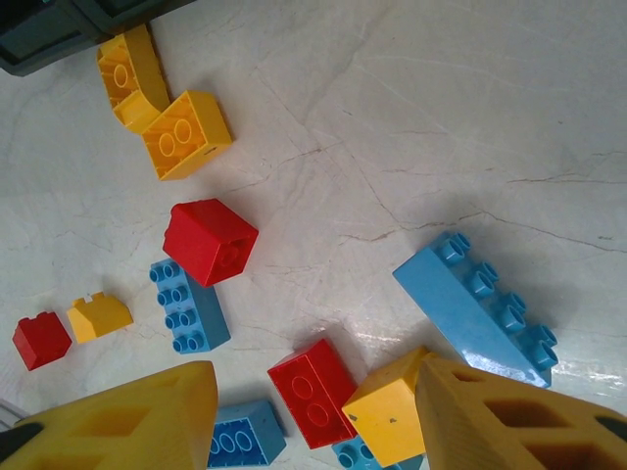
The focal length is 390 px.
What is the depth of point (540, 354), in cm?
13.4
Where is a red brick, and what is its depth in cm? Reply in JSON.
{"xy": [313, 391], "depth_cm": 19.9}
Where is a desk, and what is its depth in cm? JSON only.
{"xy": [441, 118], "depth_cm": 16.1}
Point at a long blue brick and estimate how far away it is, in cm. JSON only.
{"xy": [480, 304], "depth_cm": 13.8}
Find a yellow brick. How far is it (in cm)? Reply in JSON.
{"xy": [387, 417], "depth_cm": 16.7}
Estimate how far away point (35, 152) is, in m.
0.343
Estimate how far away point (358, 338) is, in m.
0.204
